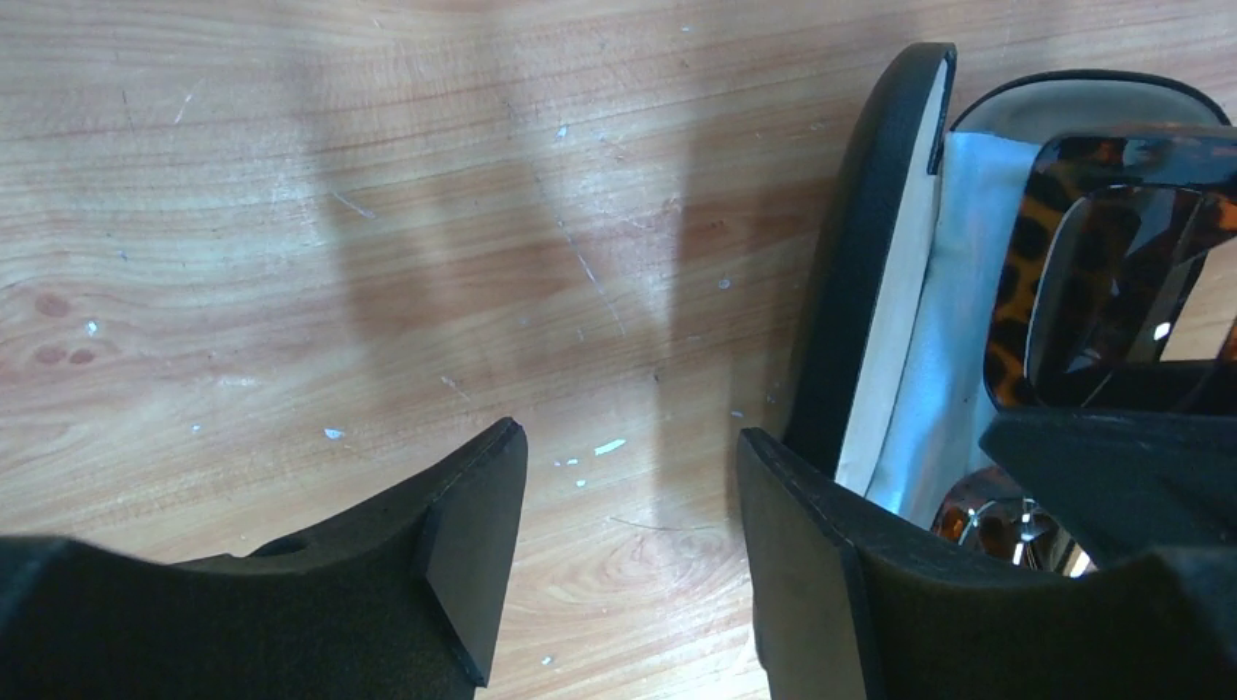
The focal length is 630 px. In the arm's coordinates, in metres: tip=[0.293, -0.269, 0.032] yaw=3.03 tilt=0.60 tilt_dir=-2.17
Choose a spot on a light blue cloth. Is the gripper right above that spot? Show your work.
Light blue cloth: at (943, 409)
Going straight down, the gripper lands at: (603, 398)
Offset right in the picture ≈ 0.086 m
Offset up in the picture ≈ 0.000 m
Picture right, in the arm's axes = (cos(yaw), sin(yaw)) = (cos(3.03), sin(3.03)) = (-0.994, 0.111)
Picture up, in the arm's axes = (-sin(yaw), cos(yaw)) = (-0.111, -0.994)
Move = offset right * picture right + offset up * picture up = 0.086 * (-0.994, 0.111) + 0.000 * (-0.111, -0.994) = (-0.085, 0.010) m
Goal = tip + move = (0.293, -0.269) + (-0.085, 0.010) = (0.208, -0.259) m
Length of the move = sqrt((-0.085)^2 + 0.010^2) = 0.086 m
Lined up (within 0.02 m)? 0.086 >= 0.02, so no
